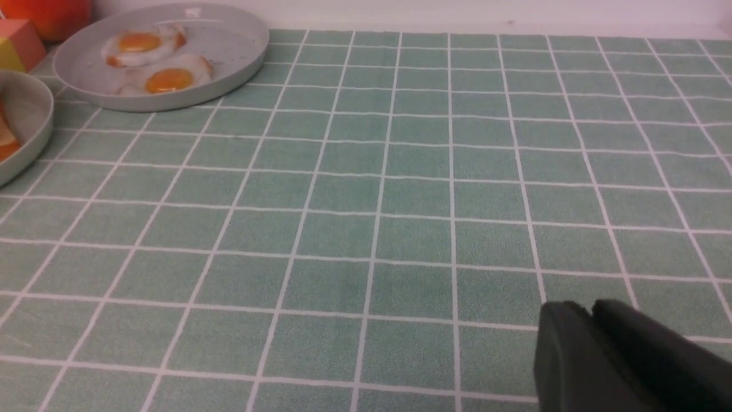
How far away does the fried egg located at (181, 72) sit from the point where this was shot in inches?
18.1 inches
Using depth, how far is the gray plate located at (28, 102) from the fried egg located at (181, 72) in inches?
4.8 inches
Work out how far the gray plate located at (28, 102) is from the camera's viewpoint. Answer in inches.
16.8 inches
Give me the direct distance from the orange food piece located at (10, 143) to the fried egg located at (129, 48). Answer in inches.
6.8 inches
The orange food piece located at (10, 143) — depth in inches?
14.5 inches
